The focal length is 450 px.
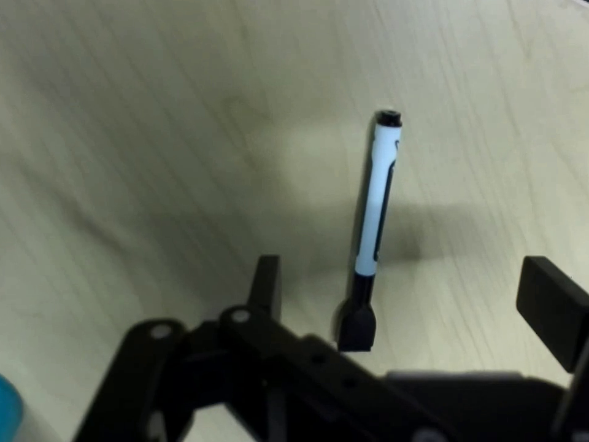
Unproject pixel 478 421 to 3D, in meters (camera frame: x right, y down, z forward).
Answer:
(0.034, 0.037, 0.082)

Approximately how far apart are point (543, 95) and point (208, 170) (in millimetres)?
144

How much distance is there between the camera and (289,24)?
169mm

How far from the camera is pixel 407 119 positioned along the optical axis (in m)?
0.186

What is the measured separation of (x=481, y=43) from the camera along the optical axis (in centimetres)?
17.4

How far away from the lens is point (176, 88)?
17.7 centimetres

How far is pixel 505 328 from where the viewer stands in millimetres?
237

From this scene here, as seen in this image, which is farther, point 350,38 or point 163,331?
point 350,38

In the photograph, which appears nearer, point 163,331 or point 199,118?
point 163,331

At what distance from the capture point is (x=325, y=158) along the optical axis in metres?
0.192

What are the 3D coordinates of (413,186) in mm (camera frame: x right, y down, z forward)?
(53, -15, 199)

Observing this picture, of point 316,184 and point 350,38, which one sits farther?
point 316,184

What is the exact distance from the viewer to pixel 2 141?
182 millimetres

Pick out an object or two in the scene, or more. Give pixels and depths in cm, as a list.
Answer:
- marker (374, 203): 19.2 cm

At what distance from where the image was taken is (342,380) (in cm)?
8.6

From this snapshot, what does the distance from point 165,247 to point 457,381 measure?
14.7 cm

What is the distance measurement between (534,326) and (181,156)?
147 mm

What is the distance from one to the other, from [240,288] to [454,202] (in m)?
0.108
